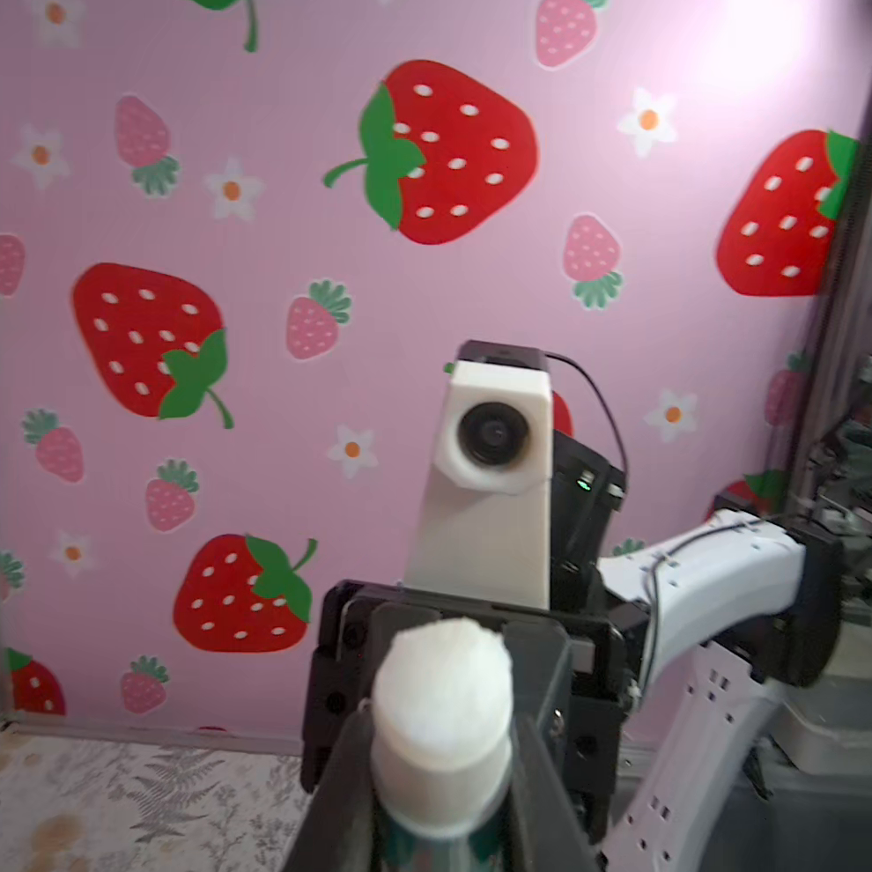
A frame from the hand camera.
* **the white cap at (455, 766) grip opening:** 16 mm
